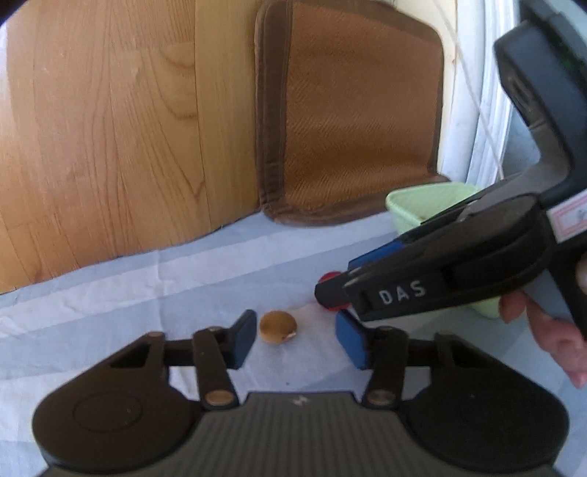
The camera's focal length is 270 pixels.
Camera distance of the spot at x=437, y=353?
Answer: 83 millimetres.
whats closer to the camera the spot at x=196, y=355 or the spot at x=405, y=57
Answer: The spot at x=196, y=355.
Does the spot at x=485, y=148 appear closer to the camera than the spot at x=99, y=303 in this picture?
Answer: No.
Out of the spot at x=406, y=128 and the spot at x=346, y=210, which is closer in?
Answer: The spot at x=346, y=210.
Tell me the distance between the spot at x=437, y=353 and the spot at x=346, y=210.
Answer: 279 millimetres.
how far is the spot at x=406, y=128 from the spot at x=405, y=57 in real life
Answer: 128 millimetres.
